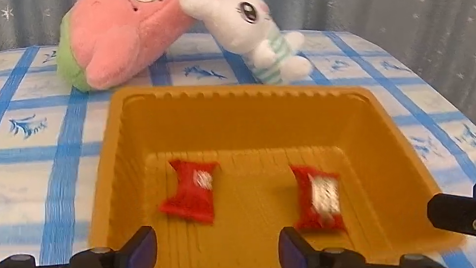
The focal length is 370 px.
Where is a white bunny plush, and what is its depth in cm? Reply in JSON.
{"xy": [235, 14], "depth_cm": 42.5}
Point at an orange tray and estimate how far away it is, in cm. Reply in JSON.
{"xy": [259, 129], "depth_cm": 38.1}
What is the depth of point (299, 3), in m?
0.686
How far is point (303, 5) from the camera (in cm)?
68.9
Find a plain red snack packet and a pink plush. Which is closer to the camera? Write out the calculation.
Plain red snack packet: at (192, 203), depth ≈ 31.1 cm
Pink plush: at (118, 29), depth ≈ 41.6 cm
Comparison: 31.1 < 41.6
Closer: plain red snack packet
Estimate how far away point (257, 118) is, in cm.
37.5
